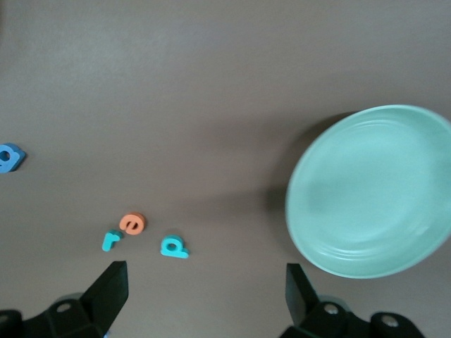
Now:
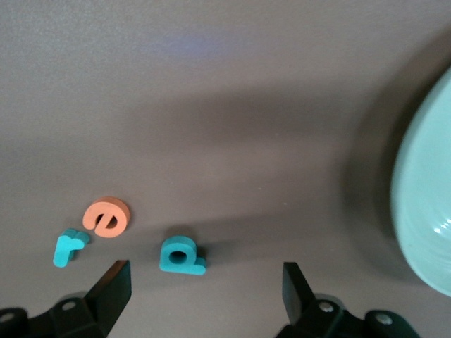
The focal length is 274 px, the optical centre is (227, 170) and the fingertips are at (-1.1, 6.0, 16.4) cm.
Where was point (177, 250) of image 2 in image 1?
[171, 242]
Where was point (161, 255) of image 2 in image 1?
[161, 245]
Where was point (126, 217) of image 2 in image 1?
[143, 223]
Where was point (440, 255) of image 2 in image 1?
[315, 242]
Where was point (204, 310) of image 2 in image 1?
[187, 282]
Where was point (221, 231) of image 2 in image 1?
[197, 232]
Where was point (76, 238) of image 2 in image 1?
[115, 234]
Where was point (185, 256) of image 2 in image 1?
[176, 246]
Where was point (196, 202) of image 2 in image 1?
[182, 215]
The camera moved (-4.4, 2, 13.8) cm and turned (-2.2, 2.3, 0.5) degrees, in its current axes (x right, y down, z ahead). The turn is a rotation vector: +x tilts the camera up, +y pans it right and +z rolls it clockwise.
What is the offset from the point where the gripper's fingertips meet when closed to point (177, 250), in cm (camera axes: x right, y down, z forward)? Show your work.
In image 1: (171, 242)
Lens distortion: small
Without the rotation = (171, 242) rotated by (2.2, -2.3, -0.5) degrees = (161, 232)
Shift in y = 232 - 250 = -18 px
Pixels from centre = 232 - 170 = 62 px
Depth = (focal length * move down - pixels from centre * move ahead) / shift = (274 * 2 - 62 * 13.8) / (-18) = (548 - 855.6) / (-18) = -307.6 / (-18) = 17.1 cm
Right of the camera = (x - centre x) * depth / focal length = (177 - 227) * 17.1 / 274 = -3.1 cm
Down from the camera = (y - centre y) * depth / focal length = (250 - 170) * 17.1 / 274 = 5.0 cm
Offset = (right, down, depth) - fingertips = (-3.1, 5.0, 17.1) - (-1.1, 6.0, 16.4) = (-2.0, -1.0, 0.7) cm
Between the fingers? maybe
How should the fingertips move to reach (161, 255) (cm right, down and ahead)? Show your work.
In image 1: (161, 245)
Lens distortion: small
Without the rotation = (161, 245) rotated by (2.2, -2.3, -0.5) degrees = (151, 235)
Shift in y = 235 - 255 = -20 px
Pixels from centre = 235 - 170 = 65 px
Depth = (focal length * move down - pixels from centre * move ahead) / shift = (274 * 2 - 65 * 13.8) / (-20) = (548 - 897) / (-20) = -349 / (-20) = 17.4 cm
Right of the camera = (x - centre x) * depth / focal length = (161 - 227) * 17.4 / 274 = -4.2 cm
Down from the camera = (y - centre y) * depth / focal length = (255 - 170) * 17.4 / 274 = 5.4 cm
Offset = (right, down, depth) - fingertips = (-4.2, 5.4, 17.4) - (-1.1, 6.0, 16.4) = (-3.1, -0.6, 1.0) cm
Between the fingers? maybe
